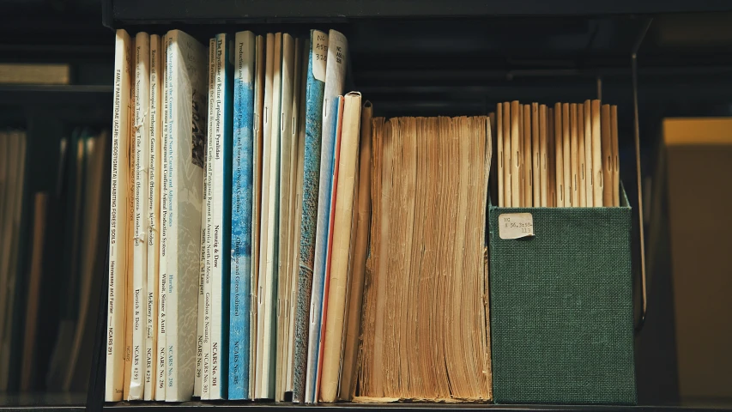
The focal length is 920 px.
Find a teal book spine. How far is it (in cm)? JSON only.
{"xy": [308, 202], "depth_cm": 67.6}
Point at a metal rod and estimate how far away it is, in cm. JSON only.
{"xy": [638, 172], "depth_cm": 75.8}
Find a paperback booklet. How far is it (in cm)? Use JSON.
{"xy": [325, 197], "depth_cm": 67.6}
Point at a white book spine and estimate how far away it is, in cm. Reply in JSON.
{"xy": [117, 220], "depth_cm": 67.9}
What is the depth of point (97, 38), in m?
0.848
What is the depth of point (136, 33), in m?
0.718
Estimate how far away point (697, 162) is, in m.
0.827
